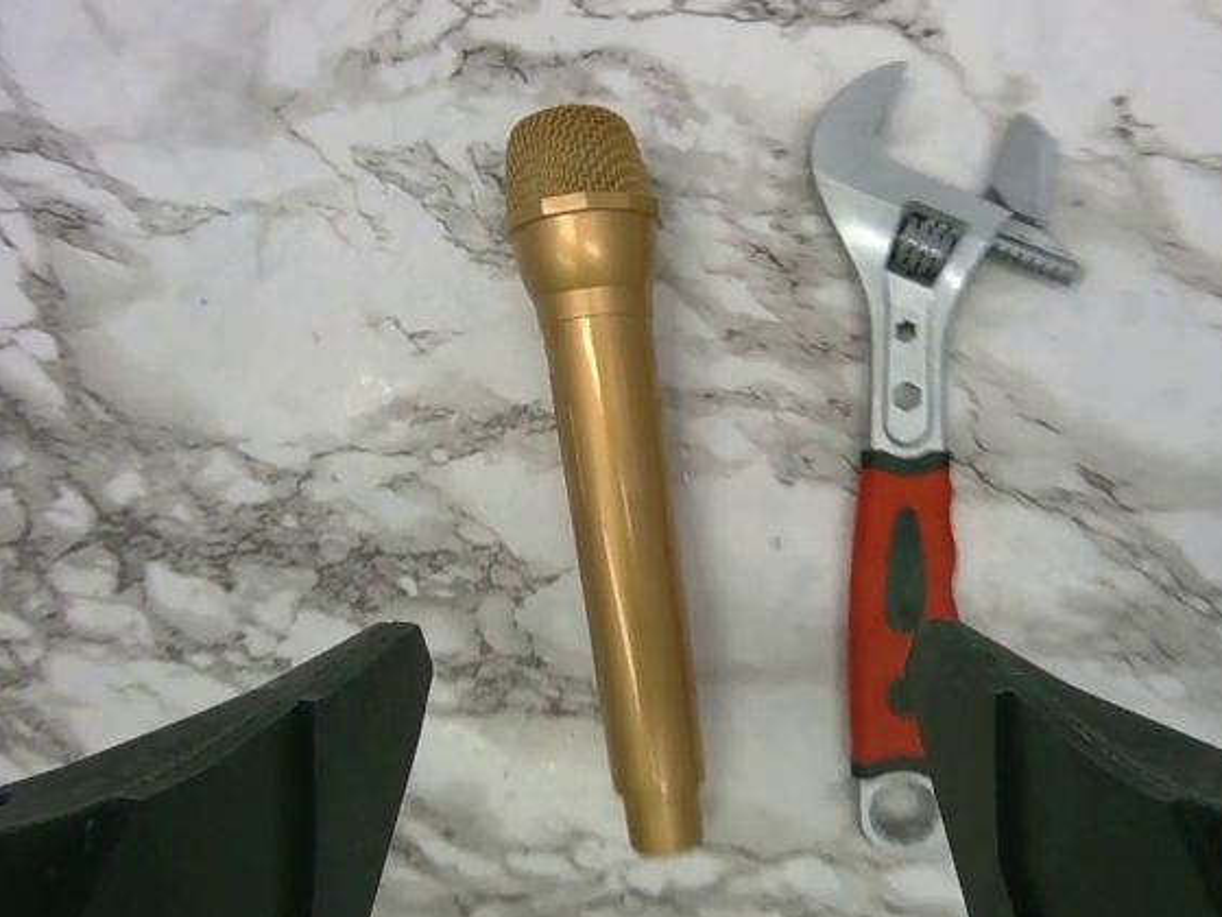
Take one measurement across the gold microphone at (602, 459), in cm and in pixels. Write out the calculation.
True span ≈ 23.1 cm
Opposite edges: (574, 106), (633, 846)
Apparent span = √((633 − 574)² + (846 − 106)²) = 742 px
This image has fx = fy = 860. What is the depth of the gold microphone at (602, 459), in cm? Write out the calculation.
Depth = focal length × true span / apparent span = 860 × 23.1 / 742 = 26.8 cm
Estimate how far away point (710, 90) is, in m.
0.29
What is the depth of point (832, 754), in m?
0.29
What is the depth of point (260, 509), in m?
0.31
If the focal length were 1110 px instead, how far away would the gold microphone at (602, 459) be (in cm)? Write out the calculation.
Depth = focal length × true span / apparent span = 1110 × 23.1 / 742 = 34.6 cm
